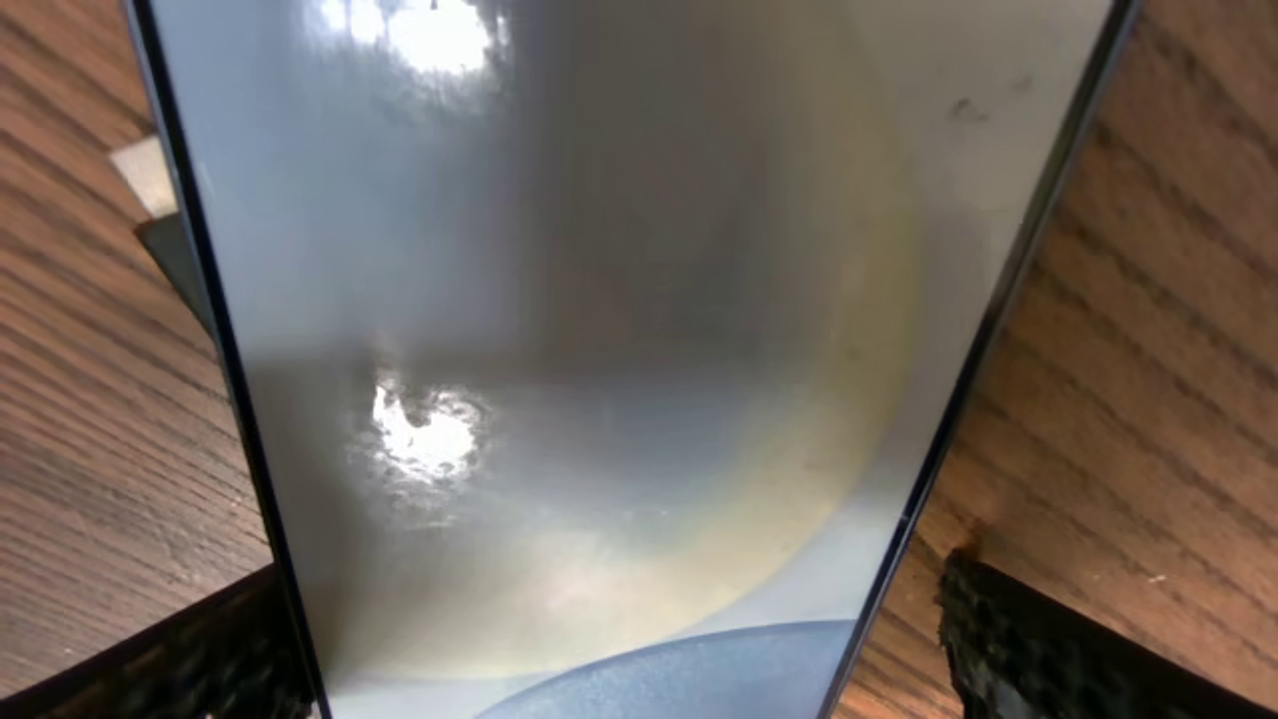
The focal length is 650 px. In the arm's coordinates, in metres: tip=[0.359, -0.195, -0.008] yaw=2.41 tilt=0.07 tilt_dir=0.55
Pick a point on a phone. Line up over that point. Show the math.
Phone: pixel (614, 238)
Going straight down, the gripper lands at: (634, 590)
Error right in the image ≈ -0.002 m
Error up in the image ≈ 0.057 m
Image right, in the arm's axes = (cos(yaw), sin(yaw)) = (cos(2.41), sin(2.41)) = (-0.744, 0.668)
Image up, in the arm's axes = (-sin(yaw), cos(yaw)) = (-0.668, -0.744)
Move = error right * image right + error up * image up = -0.002 * (-0.744, 0.668) + 0.057 * (-0.668, -0.744) = (-0.037, -0.044) m
Goal = tip + move = (0.359, -0.195) + (-0.037, -0.044) = (0.322, -0.239) m
Distance to move = sqrt((-0.037)^2 + (-0.044)^2) = 0.057 m
Lined up before moving (within 0.02 m)? 0.057 >= 0.02, so no
